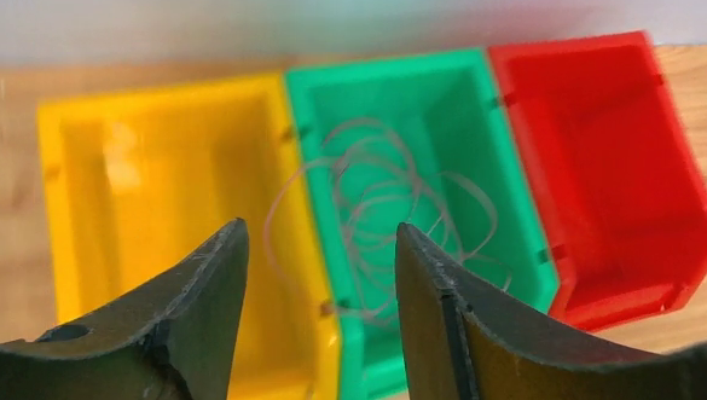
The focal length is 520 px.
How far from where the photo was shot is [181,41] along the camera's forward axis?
1.052ft

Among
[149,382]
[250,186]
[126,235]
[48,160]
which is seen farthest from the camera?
[250,186]

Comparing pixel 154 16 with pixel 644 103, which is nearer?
pixel 154 16

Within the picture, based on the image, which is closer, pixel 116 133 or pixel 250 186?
pixel 116 133

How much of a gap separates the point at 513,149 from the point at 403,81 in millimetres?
74

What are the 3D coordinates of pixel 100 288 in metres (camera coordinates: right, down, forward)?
(-0.133, 0.046, 0.270)

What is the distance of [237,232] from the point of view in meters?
0.132

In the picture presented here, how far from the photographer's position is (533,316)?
0.088 m

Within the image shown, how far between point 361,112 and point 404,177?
0.056 metres

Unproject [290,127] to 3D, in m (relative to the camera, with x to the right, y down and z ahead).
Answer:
(-0.033, -0.038, 0.272)

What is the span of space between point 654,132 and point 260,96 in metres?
0.262

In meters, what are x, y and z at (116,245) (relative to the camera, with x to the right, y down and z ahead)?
(-0.141, 0.027, 0.304)

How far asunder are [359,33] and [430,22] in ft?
0.160

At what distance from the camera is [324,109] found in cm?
31.6

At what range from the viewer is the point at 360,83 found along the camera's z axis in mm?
292

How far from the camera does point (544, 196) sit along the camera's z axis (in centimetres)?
29.9

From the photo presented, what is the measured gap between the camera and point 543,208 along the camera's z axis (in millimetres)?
298

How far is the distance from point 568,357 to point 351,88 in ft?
0.813

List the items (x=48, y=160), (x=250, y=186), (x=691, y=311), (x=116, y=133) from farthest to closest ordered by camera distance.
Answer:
1. (x=691, y=311)
2. (x=250, y=186)
3. (x=116, y=133)
4. (x=48, y=160)

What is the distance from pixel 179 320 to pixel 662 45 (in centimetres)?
49.4

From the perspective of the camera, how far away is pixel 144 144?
0.298 meters

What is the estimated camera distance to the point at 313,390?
27.2 centimetres

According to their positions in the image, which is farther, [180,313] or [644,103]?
[644,103]
